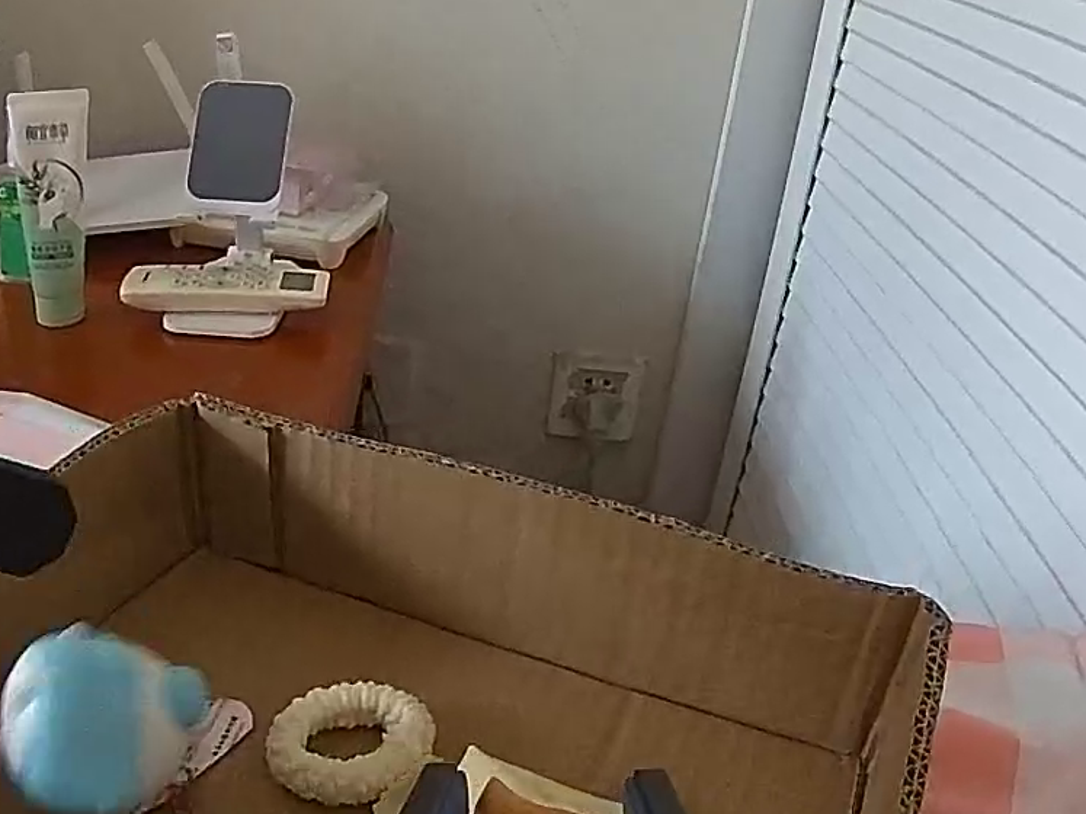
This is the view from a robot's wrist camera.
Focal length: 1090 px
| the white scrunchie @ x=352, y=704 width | 46 mm. |
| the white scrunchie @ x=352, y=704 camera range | 302 mm. |
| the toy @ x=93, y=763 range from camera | 234 mm. |
